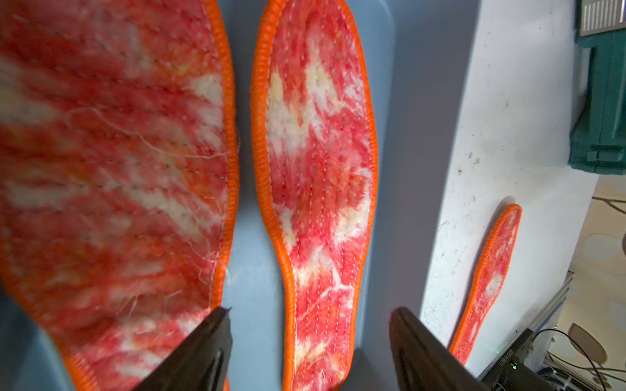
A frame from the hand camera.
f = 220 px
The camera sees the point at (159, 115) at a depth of 8 centimetres.
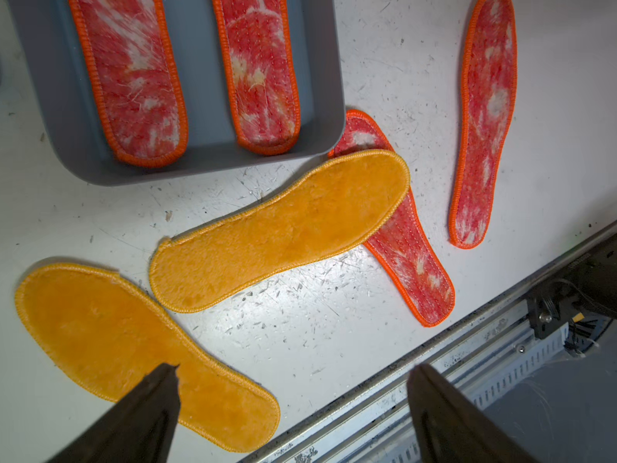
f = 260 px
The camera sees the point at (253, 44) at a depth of 19 centimetres.
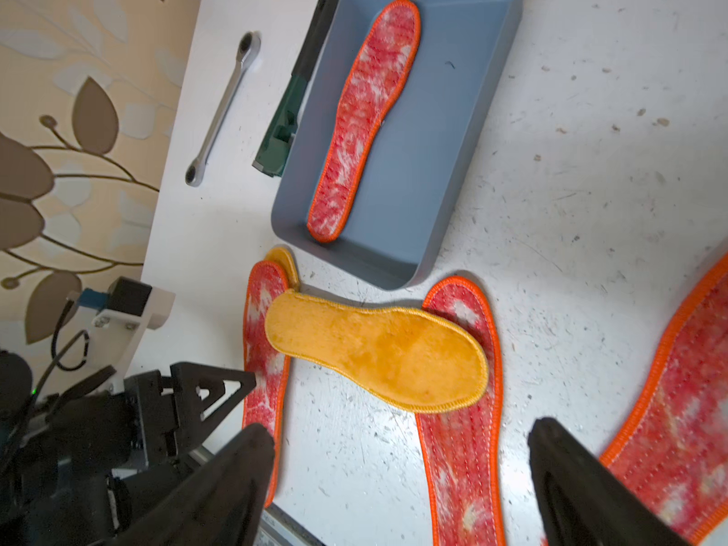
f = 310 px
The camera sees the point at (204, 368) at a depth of 32 centimetres.
